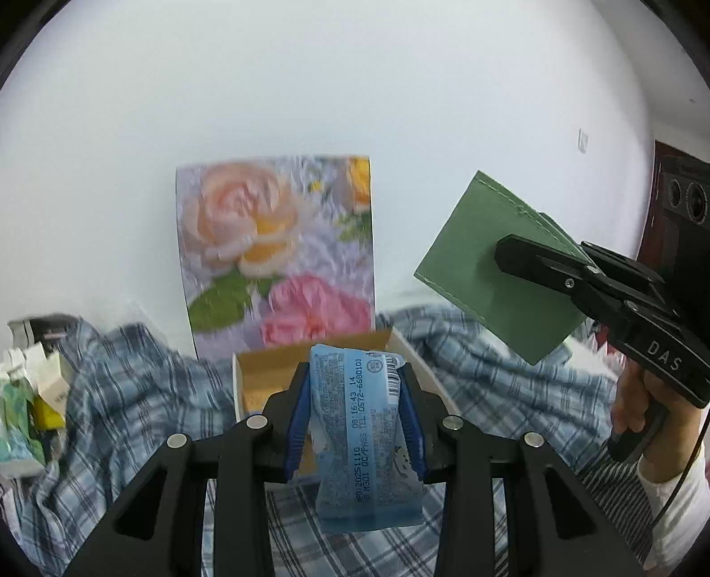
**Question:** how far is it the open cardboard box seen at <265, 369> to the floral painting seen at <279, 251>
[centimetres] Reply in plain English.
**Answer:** Straight-line distance, the open cardboard box seen at <265, 369> to the floral painting seen at <279, 251>: 16.8 cm.

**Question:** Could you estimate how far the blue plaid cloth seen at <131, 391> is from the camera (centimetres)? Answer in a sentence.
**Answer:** Judging by eye, the blue plaid cloth seen at <131, 391> is 25.5 cm from the camera.

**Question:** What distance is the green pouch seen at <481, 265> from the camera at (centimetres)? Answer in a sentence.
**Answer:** Seen from the camera, the green pouch seen at <481, 265> lies at a depth of 13.2 cm.

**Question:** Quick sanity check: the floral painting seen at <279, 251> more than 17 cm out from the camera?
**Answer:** yes

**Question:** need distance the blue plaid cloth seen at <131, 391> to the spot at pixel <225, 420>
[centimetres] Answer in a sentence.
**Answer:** In the real scene, the blue plaid cloth seen at <131, 391> and the spot at pixel <225, 420> are separated by 14.2 cm, point to point.

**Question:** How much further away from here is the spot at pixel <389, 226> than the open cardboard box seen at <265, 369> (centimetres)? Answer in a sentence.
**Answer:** The distance from the camera to the spot at pixel <389, 226> exceeds that to the open cardboard box seen at <265, 369> by 17.5 cm.

